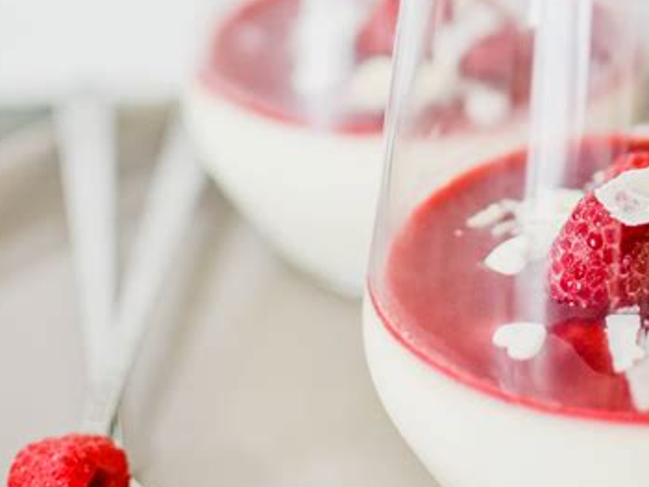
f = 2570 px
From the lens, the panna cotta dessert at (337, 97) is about 48.4 cm away.
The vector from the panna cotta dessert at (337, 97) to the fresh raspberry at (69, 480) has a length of 9.8 cm.
